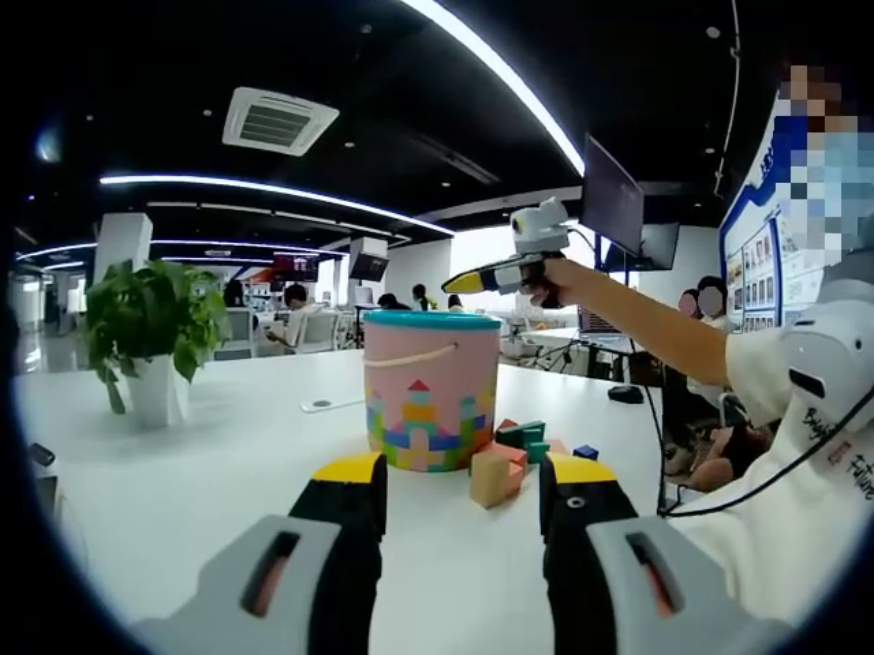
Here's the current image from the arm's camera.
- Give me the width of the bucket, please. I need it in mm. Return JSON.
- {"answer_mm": 171}
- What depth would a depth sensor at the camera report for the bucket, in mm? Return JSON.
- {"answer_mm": 329}
